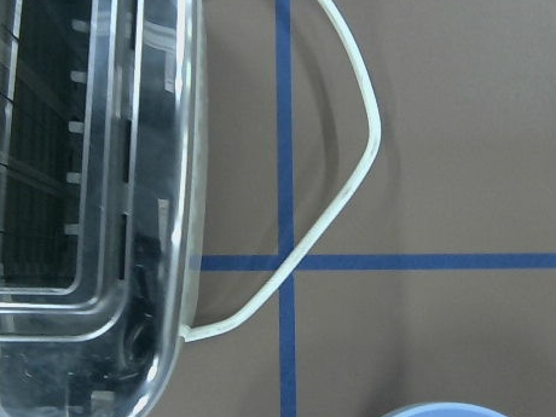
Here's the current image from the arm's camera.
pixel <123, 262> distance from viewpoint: 0.18m.
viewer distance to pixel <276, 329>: 0.36m.
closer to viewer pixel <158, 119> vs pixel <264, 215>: Pixel <158, 119>.
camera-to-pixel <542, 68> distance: 0.39m.
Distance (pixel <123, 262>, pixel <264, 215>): 0.19m.
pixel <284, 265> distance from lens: 0.35m.
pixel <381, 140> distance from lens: 0.38m.
